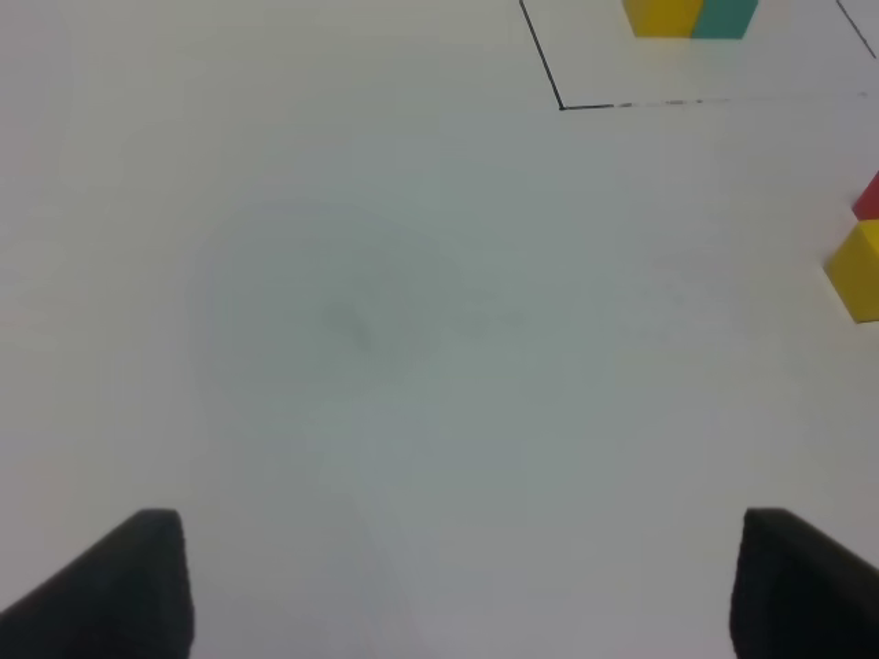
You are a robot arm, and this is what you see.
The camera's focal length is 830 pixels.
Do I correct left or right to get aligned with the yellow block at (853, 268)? Right.
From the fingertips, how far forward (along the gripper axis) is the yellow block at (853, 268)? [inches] Around 12.2 in.
